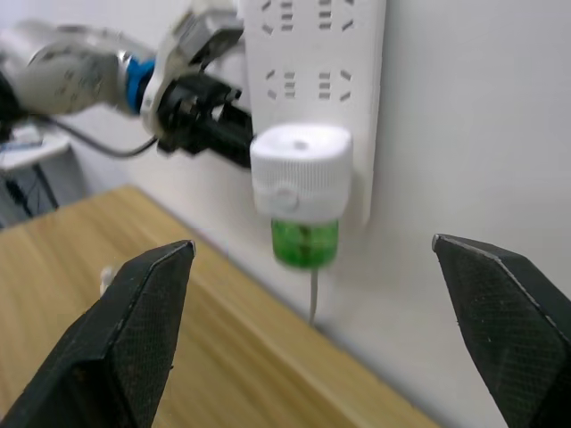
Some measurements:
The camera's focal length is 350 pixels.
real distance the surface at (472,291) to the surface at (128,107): 27.4 centimeters
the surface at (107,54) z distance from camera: 25.7 centimeters
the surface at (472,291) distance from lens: 8.4 centimeters
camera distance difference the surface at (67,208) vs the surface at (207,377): 23.0 centimeters
